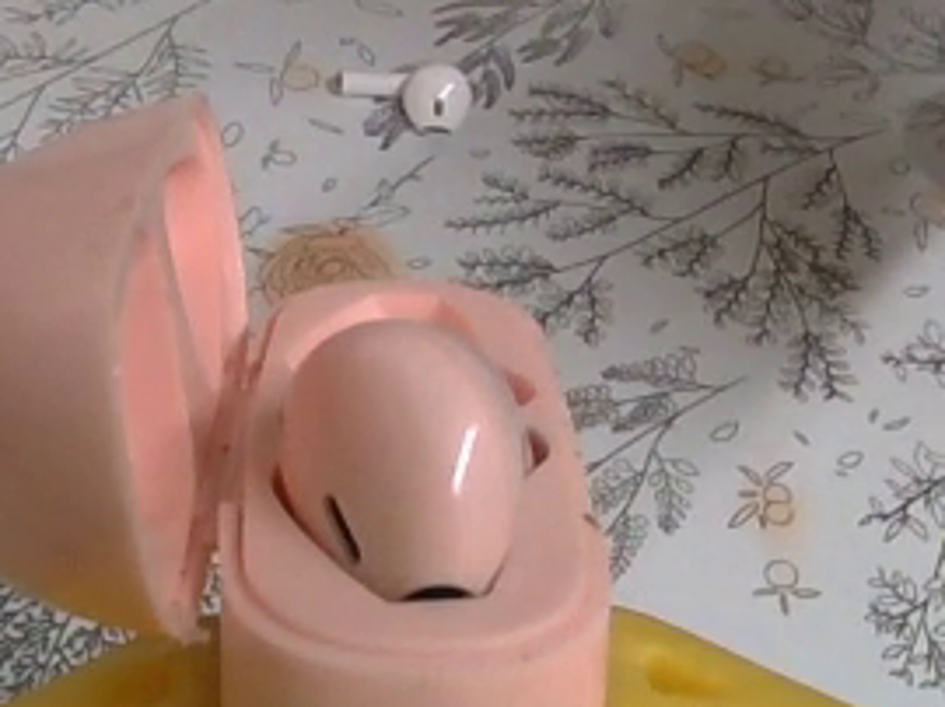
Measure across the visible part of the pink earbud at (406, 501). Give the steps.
Physical size ~ 1.4 cm
Opposite edges: (406, 323), (406, 600)
Size in pixels = 600 - 323 = 277 px
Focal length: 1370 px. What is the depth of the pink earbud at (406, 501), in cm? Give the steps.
Depth = focal length * physical size / size in pixels = 1370 * 1.4 / 277 = 6.9 cm
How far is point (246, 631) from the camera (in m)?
0.06
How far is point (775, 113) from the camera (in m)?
0.33
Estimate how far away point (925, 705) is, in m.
0.22
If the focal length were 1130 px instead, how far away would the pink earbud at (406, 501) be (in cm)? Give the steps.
Depth = focal length * physical size / size in pixels = 1130 * 1.4 / 277 = 5.7 cm
